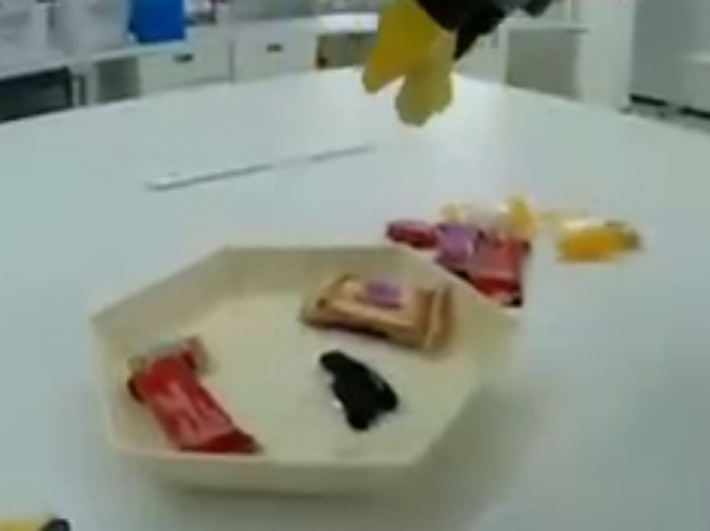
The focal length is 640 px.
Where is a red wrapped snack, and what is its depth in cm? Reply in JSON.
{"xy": [188, 399], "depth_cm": 26.6}
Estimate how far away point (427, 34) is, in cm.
26.4
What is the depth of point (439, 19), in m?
0.259
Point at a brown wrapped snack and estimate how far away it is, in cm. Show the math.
Pixel: (379, 309)
Opposite edges: (315, 295), (451, 323)
Apparent span = sqrt((451 - 315)^2 + (323 - 295)^2) = 139 px
Actual span: about 7.8 cm
Distance = focal length * actual span / apparent span = 640 * 7.8 / 139 = 35.9 cm
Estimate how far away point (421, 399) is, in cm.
29.7
